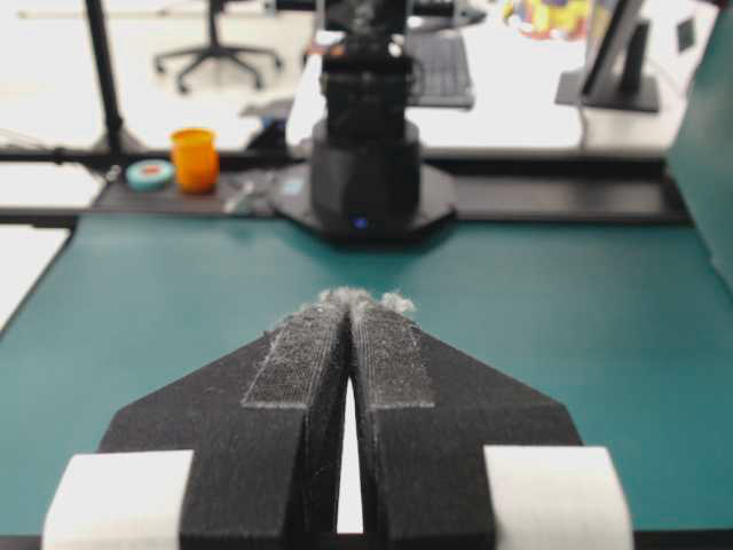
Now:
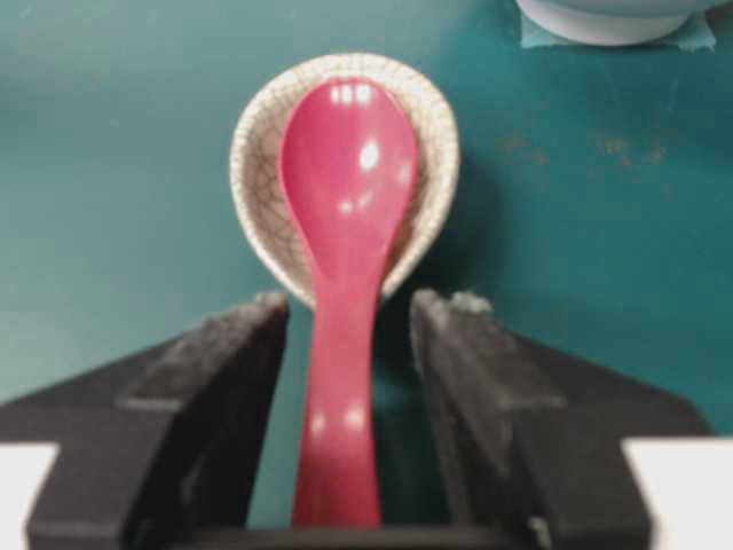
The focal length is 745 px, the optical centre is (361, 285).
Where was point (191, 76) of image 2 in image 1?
out of view
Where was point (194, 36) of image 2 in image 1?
out of view
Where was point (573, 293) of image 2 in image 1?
out of view
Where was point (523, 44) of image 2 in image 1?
out of view
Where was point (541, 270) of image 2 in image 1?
out of view
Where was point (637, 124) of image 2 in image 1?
out of view
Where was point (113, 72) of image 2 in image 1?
out of view
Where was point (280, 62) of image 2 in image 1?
out of view
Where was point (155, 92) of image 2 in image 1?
out of view
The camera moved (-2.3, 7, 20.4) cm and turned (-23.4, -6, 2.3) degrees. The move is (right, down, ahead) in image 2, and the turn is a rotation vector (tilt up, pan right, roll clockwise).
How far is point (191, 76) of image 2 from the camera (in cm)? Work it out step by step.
Same point in image 1: out of view, so can't triangulate
Depth by eye ~ 26.0 cm
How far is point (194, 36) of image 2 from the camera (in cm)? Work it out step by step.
Same point in image 1: out of view, so can't triangulate
Depth by eye ~ 27.3 cm
